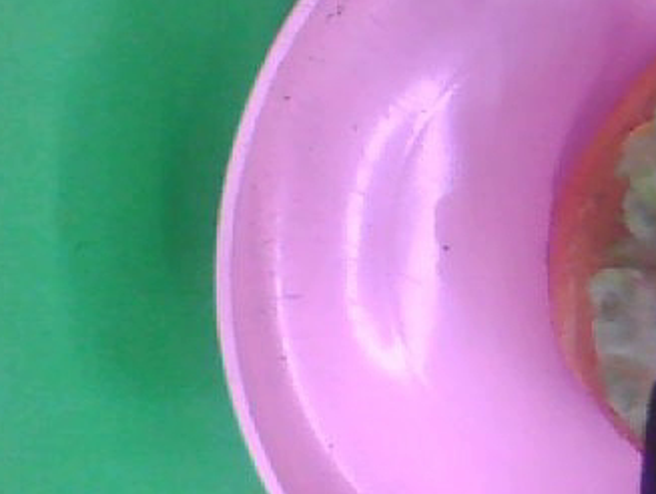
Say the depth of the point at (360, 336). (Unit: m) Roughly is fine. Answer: ~0.24 m
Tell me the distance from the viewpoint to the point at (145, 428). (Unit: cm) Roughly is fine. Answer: ~23 cm
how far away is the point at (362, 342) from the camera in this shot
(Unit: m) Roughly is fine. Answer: ~0.24 m
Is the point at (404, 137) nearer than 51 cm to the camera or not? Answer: yep
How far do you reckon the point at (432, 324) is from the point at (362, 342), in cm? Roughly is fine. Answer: ~2 cm
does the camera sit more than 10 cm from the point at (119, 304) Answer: yep
